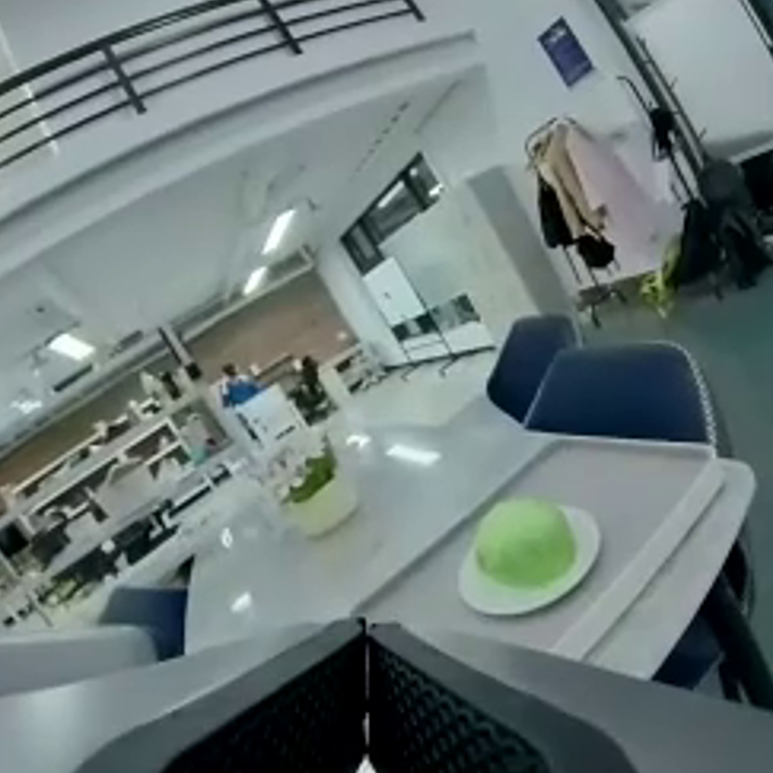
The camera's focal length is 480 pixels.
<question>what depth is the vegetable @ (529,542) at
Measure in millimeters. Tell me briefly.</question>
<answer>The vegetable @ (529,542) is at a depth of 431 mm.</answer>
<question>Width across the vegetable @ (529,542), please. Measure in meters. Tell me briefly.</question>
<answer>The estimated width of the vegetable @ (529,542) is 0.099 m.</answer>
